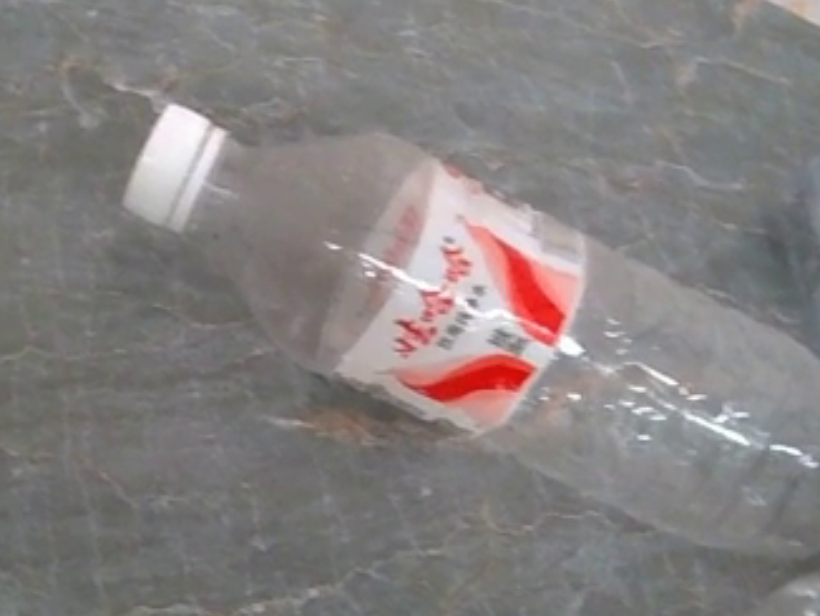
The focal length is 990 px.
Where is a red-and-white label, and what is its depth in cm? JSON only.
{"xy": [464, 335], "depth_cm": 25.5}
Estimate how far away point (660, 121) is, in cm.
41.4
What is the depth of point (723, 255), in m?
0.388
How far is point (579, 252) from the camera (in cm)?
27.0
